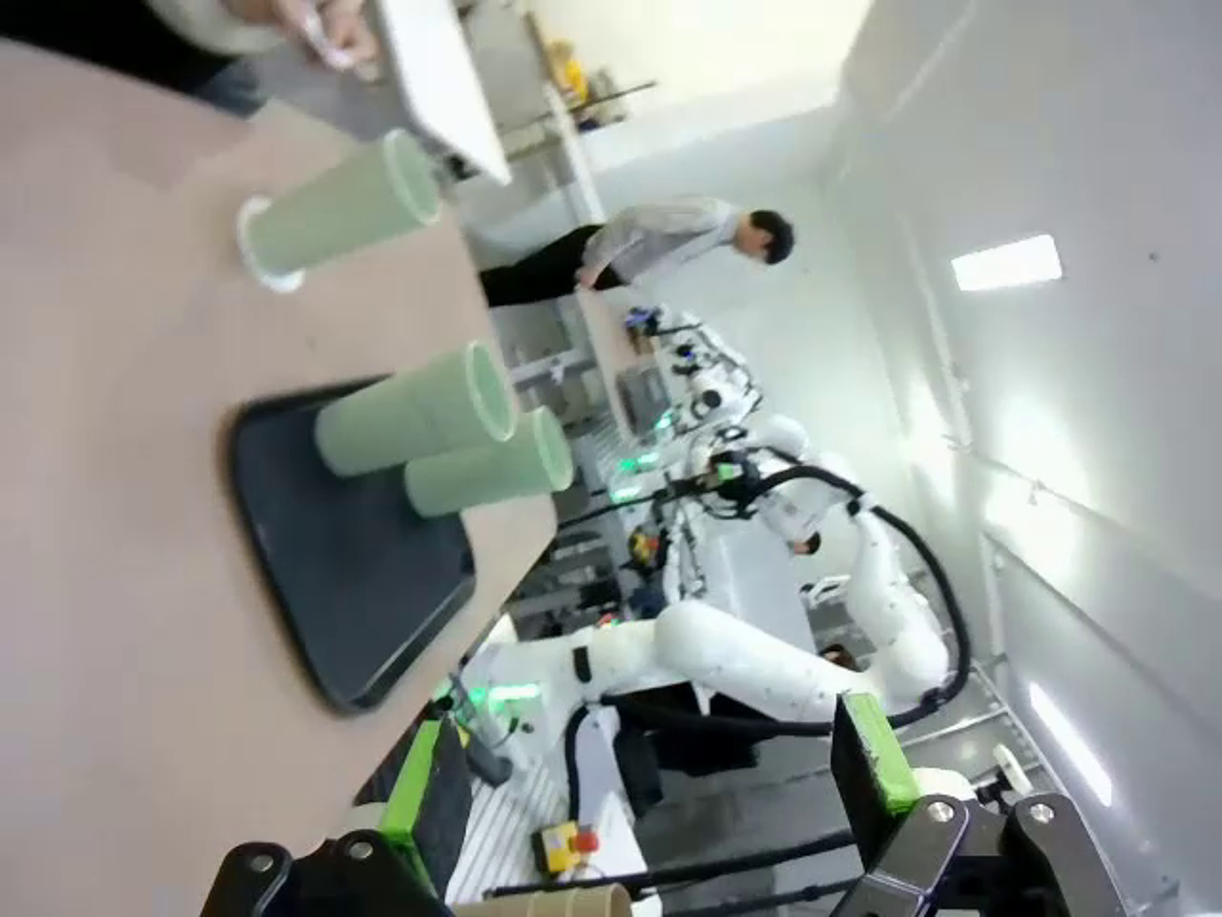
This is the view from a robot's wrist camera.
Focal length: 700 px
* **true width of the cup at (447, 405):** 71 mm
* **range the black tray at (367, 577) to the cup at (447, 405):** 179 mm
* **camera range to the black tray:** 587 mm
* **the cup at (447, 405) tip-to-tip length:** 173 mm
